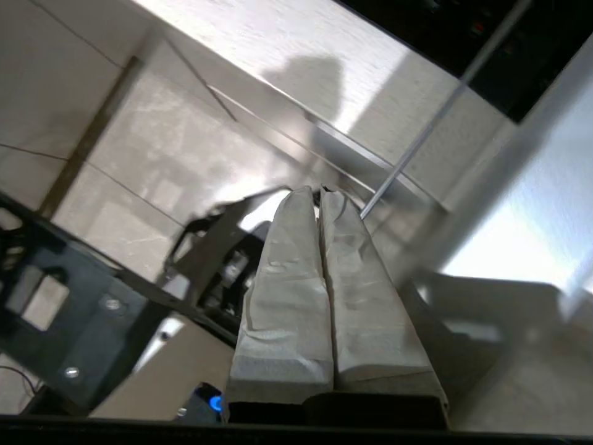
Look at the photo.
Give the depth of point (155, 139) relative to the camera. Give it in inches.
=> approximately 49.2 inches
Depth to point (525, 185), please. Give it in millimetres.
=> approximately 357 millimetres
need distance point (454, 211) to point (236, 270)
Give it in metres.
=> approximately 0.721 metres
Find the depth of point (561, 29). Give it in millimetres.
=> approximately 345 millimetres
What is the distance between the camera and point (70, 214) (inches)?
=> approximately 51.6 inches
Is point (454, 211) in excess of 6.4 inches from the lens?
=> yes
